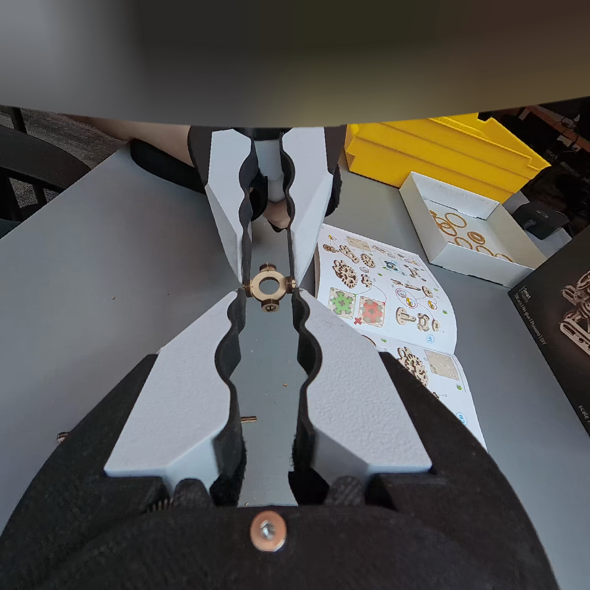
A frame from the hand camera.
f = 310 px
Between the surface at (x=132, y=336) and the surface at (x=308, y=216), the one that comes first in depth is the surface at (x=308, y=216).
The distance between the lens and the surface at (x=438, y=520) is 5.4 centimeters.
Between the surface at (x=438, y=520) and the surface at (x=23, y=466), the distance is 18.0 centimeters.
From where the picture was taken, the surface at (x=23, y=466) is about 13.2 centimeters away.
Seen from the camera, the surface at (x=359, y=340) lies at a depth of 10.1 centimeters.
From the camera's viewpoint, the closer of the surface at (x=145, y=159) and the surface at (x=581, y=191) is the surface at (x=145, y=159).
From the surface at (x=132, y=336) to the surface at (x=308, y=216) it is 13.8 centimeters.
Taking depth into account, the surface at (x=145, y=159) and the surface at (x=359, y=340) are 32.8 centimeters apart.
